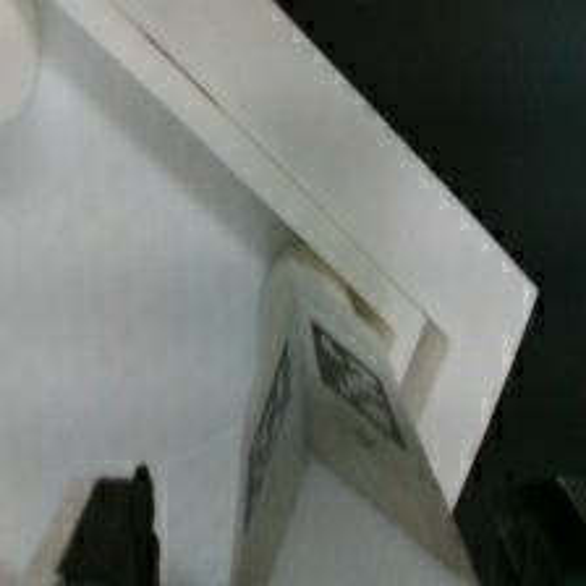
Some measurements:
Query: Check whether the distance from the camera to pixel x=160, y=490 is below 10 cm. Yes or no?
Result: No.
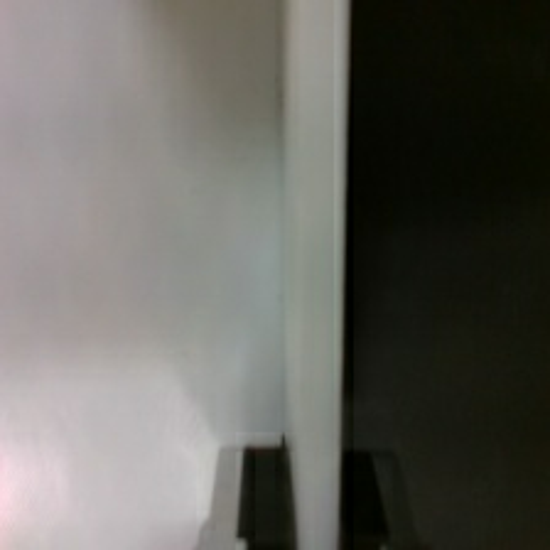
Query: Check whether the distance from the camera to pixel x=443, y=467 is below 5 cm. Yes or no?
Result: No.
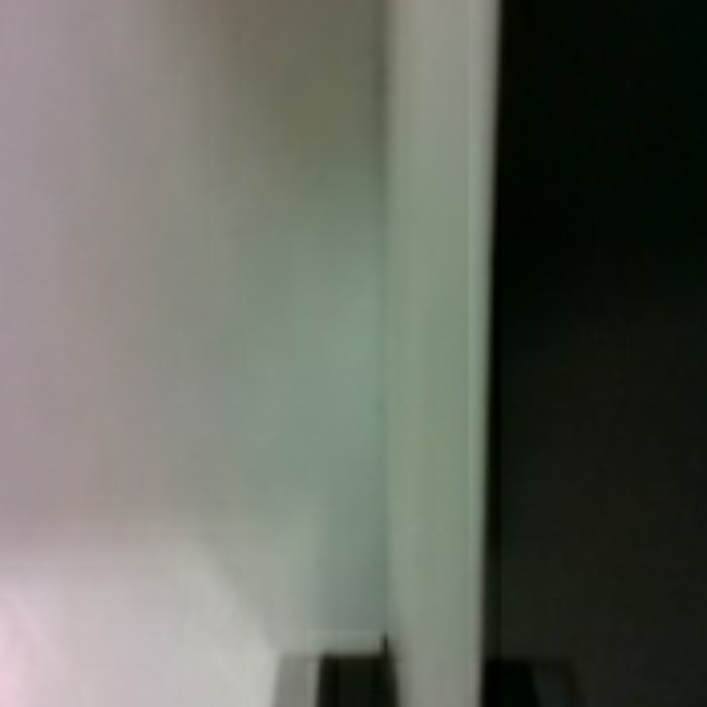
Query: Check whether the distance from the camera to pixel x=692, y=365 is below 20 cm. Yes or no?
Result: Yes.
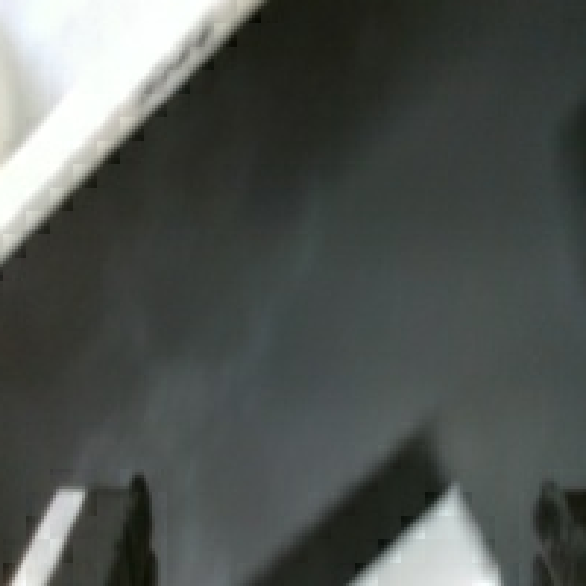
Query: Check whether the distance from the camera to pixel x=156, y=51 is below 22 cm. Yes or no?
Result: Yes.
